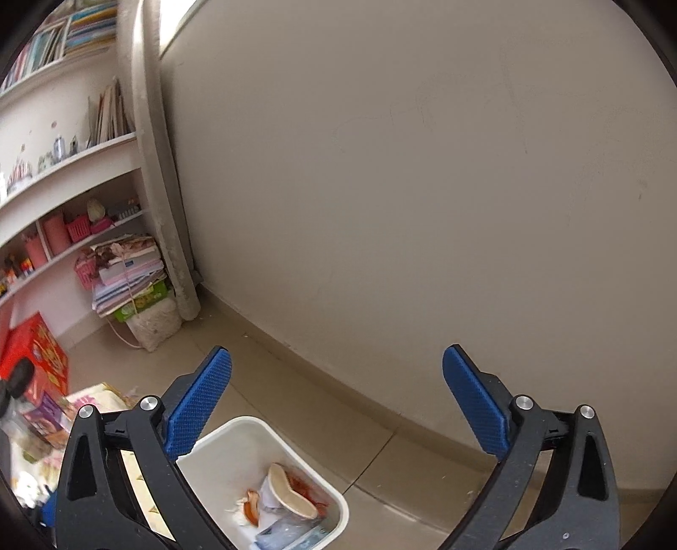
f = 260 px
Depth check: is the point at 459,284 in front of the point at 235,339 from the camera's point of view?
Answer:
yes
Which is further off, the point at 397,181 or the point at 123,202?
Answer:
the point at 123,202
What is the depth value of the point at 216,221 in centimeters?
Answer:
67.5 cm
